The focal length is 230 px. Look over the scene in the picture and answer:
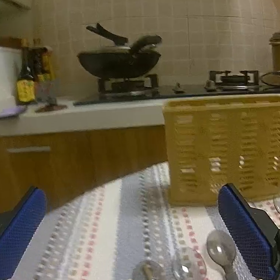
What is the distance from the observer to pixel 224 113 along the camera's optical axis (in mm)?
266

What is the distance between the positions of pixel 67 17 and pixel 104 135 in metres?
0.792

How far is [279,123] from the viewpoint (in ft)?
0.851

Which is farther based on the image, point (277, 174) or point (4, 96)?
point (4, 96)

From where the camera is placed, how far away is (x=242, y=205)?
0.092 metres

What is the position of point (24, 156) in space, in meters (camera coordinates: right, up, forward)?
(-0.326, -0.049, 0.582)

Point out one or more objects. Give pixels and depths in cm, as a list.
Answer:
- cloth [88,251]: 24.9 cm

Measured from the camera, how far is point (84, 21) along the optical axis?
1000mm

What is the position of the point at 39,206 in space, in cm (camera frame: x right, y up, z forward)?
(-5.0, -3.4, 10.2)

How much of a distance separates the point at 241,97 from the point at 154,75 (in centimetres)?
54.5

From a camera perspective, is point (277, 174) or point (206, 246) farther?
point (277, 174)

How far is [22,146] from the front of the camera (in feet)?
1.875

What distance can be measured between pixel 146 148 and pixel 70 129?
197 mm

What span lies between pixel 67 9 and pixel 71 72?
0.339m

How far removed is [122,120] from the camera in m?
0.541

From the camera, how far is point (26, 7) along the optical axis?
0.917 meters

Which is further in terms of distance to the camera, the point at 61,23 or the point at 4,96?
the point at 61,23

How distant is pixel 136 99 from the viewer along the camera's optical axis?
0.623 m
